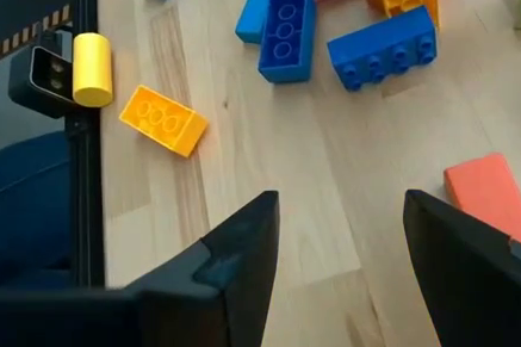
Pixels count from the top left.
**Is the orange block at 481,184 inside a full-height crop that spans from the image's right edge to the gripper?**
yes

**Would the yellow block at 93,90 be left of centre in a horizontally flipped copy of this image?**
no

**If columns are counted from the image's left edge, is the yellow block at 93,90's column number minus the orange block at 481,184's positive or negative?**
negative

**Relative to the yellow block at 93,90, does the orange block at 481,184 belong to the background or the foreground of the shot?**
the foreground

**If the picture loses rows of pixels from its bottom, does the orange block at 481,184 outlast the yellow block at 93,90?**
no

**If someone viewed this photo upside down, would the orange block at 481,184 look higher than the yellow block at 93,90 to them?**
yes

